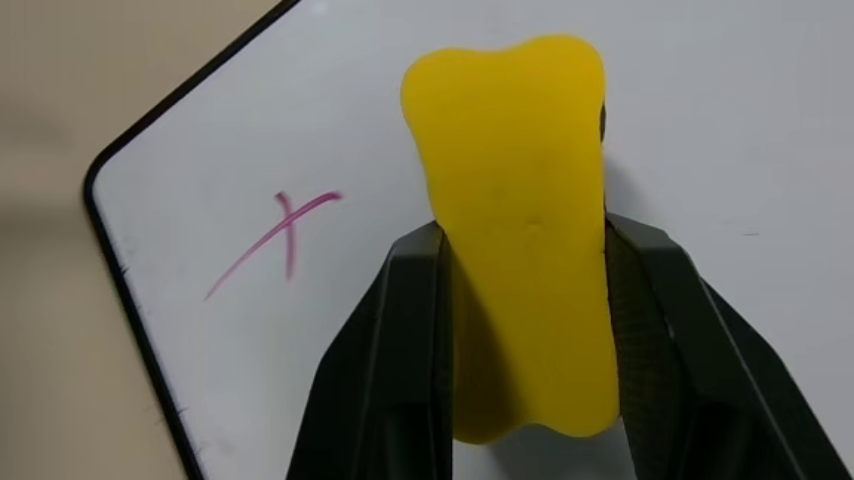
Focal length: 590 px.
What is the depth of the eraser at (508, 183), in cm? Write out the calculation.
Real size ≈ 6.2 cm
Endpoints: (500, 49), (525, 423)
Size in pixels = √((525 − 500)² + (423 − 49)²) = 375 px
Depth = focal length × real size ÷ size in pixels = 590 × 6.2 ÷ 375 = 9.8 cm
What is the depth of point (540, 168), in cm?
9.5
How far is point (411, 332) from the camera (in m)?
0.069
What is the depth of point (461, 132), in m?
0.099
